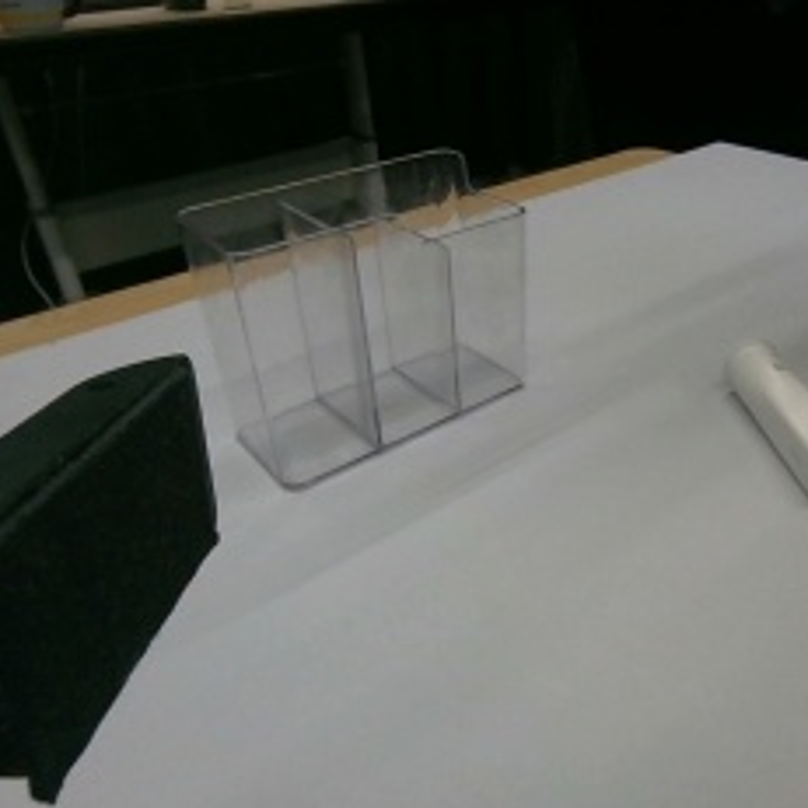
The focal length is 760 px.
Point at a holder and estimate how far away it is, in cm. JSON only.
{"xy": [358, 264], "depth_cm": 27.9}
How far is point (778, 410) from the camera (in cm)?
31.1
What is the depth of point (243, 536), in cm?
28.9
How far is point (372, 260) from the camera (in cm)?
28.7
